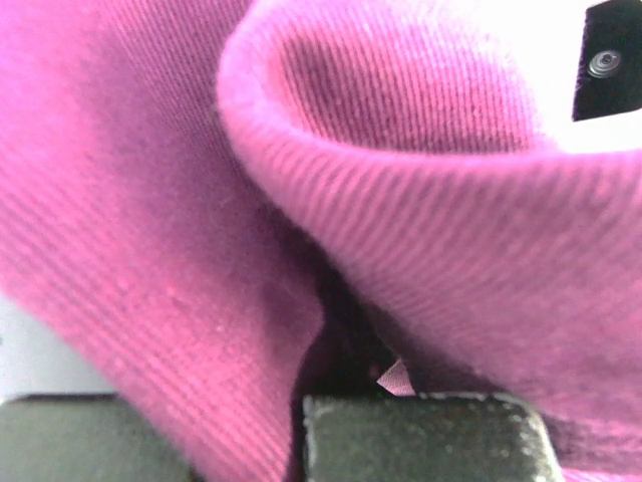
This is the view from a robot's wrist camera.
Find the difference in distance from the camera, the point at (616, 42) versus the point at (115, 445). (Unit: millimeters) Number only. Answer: 94
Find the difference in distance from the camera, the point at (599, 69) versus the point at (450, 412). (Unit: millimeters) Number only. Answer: 98
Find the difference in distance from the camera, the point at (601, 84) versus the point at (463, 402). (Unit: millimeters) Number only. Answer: 100
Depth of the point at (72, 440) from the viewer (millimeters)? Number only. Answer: 31
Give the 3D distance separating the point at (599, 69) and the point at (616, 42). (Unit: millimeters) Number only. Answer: 9
